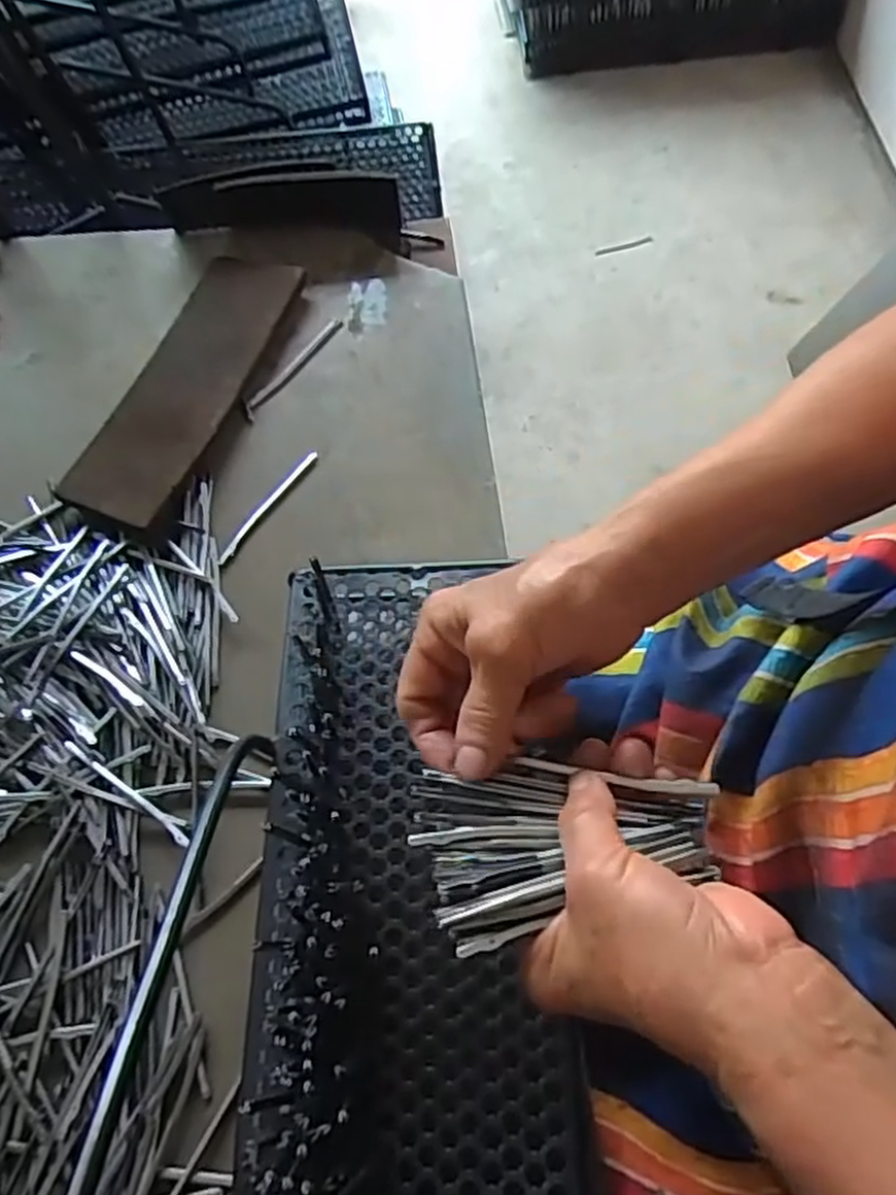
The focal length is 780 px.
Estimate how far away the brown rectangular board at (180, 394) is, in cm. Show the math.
Edge pixels: (273, 266), (98, 517)
Actual size: about 23.0 cm
Size in pixels = sqrt((273 - 98)^2 + (517 - 266)^2) = 306 px
Distance from the camera = focal length * actual size / size in pixels = 780 * 23.0 / 306 = 58.6 cm
